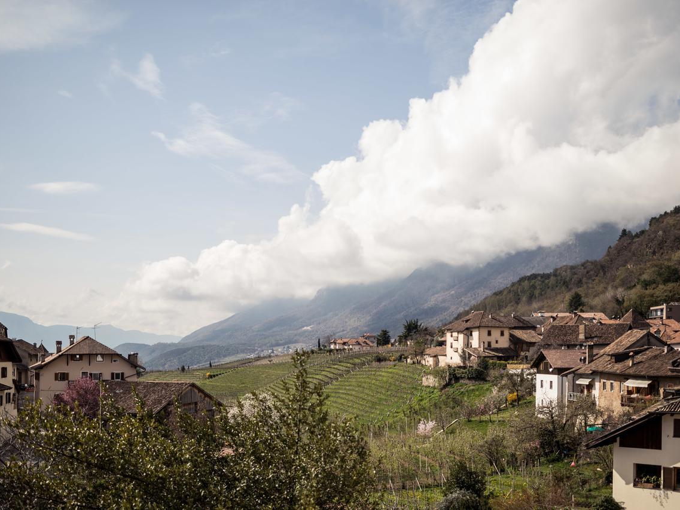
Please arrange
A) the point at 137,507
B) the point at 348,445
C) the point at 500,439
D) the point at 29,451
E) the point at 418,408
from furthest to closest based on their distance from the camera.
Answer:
the point at 418,408
the point at 500,439
the point at 29,451
the point at 348,445
the point at 137,507

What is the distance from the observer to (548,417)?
39774mm

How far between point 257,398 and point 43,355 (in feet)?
238

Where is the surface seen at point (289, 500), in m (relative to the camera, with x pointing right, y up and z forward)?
(-1.20, -5.85, 14.45)

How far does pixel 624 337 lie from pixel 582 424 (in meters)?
13.4

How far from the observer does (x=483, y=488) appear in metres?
31.2

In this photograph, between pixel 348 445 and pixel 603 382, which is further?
pixel 603 382

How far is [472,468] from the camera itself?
3358 centimetres

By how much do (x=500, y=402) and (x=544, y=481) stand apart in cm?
2722

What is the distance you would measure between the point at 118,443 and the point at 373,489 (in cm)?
657

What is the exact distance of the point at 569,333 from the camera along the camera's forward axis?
230 feet

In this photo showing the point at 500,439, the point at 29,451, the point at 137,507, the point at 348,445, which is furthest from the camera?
the point at 500,439

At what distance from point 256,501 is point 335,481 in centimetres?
195

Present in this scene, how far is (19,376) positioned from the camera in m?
67.5

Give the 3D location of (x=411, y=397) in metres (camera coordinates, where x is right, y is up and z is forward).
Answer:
(7.95, -16.00, 68.19)

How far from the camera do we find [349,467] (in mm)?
15036

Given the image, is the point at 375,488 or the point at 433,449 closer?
the point at 375,488

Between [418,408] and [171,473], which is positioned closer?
[171,473]

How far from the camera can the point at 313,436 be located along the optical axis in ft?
51.9

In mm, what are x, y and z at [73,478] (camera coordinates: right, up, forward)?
(-6673, -5597, 15118)

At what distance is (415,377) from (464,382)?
8449 millimetres

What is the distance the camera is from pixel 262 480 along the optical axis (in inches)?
573

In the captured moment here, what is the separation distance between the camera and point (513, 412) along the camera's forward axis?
52.1 meters
